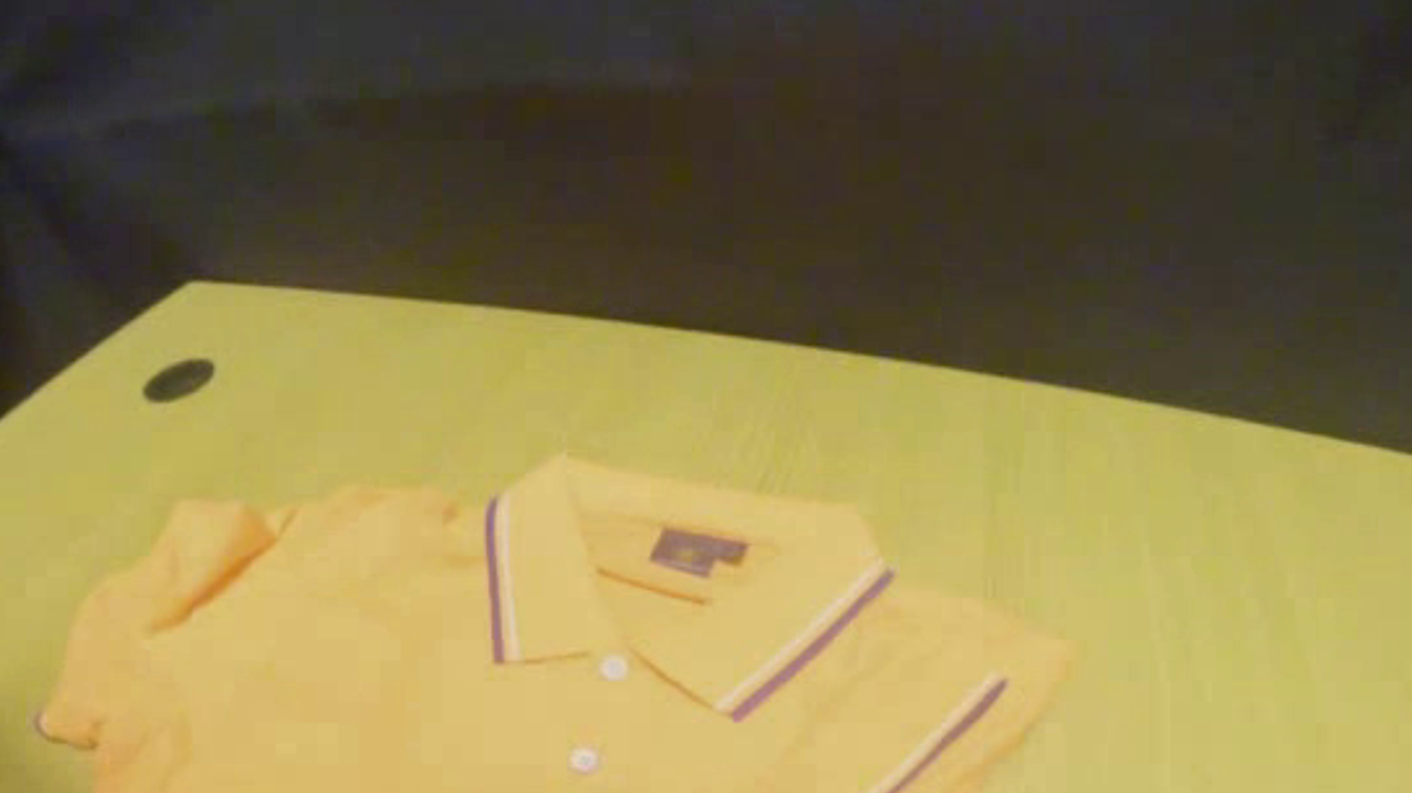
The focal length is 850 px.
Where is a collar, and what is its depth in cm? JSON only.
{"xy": [732, 651], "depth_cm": 32.4}
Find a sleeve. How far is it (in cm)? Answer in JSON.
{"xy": [211, 547], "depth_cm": 35.7}
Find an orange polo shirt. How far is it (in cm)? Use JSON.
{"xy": [396, 682], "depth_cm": 30.5}
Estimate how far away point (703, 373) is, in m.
0.517
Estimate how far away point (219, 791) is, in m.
0.260
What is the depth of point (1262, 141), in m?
0.333
